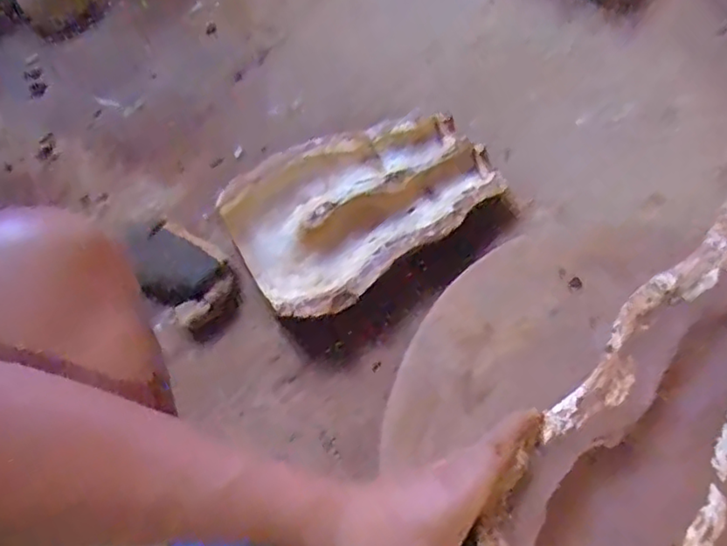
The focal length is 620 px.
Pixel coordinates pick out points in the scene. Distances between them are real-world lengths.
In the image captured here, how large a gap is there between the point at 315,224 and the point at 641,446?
48.5 cm

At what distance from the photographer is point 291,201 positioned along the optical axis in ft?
2.688

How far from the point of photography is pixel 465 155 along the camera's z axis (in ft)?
2.779

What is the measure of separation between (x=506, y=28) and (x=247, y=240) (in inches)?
21.45

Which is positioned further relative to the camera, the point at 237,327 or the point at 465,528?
the point at 237,327

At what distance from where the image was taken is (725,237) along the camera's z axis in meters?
0.460

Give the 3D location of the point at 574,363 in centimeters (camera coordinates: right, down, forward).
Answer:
(16.4, 7.0, 48.3)

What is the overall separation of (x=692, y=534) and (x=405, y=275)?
43.9cm

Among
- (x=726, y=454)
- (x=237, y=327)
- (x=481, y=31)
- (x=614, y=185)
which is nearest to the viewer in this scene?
(x=726, y=454)

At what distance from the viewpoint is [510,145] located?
935mm

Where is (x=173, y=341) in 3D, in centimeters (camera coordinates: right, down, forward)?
(-23.8, 8.6, 78.1)

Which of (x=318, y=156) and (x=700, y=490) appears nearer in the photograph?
(x=700, y=490)

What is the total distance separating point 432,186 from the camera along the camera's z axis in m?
0.826

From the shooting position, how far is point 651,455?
41.3 centimetres

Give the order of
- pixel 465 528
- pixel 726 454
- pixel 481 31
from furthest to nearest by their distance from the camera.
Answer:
1. pixel 481 31
2. pixel 726 454
3. pixel 465 528

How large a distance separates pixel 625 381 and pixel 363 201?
442 millimetres

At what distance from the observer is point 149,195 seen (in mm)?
890

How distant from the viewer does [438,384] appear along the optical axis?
47.9cm

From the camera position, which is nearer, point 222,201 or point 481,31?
point 222,201

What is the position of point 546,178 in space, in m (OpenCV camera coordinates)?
(0.265, -0.137, 0.902)

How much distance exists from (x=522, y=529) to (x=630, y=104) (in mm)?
770

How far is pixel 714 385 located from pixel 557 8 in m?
0.770

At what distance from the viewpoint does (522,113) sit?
958 mm
